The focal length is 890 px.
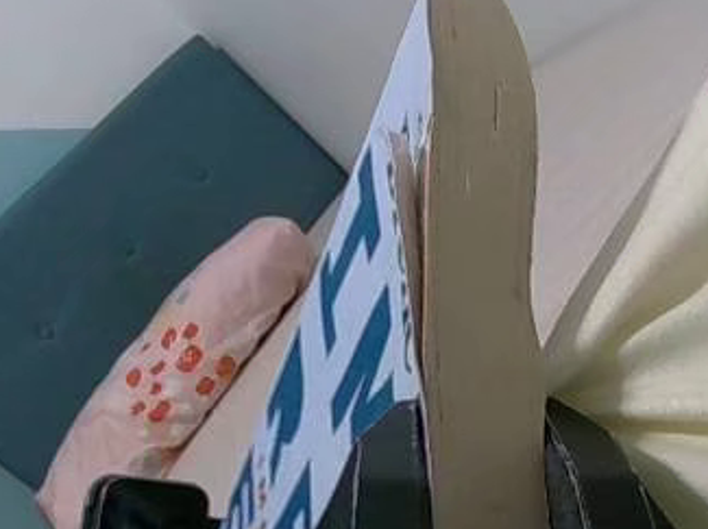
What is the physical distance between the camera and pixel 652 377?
110 mm

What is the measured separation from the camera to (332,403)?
0.158 meters

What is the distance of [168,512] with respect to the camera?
0.326 meters

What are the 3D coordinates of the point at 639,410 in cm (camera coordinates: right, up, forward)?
(3.6, -1.8, 10.8)

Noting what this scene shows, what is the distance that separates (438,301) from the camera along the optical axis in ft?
0.329

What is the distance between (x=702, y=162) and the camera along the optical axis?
0.123 metres

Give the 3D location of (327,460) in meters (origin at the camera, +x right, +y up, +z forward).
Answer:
(-0.005, -0.035, 0.157)

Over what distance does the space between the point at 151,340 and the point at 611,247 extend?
3.343ft

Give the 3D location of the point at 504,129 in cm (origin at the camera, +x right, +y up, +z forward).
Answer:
(2.0, 1.8, 11.8)

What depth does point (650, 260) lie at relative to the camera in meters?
0.119

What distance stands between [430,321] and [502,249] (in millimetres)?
15

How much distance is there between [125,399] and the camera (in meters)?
1.091

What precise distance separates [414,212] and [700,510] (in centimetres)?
5.0

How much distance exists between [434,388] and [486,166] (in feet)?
0.115

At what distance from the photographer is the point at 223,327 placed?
1075 mm

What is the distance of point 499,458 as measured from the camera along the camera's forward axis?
0.088 metres
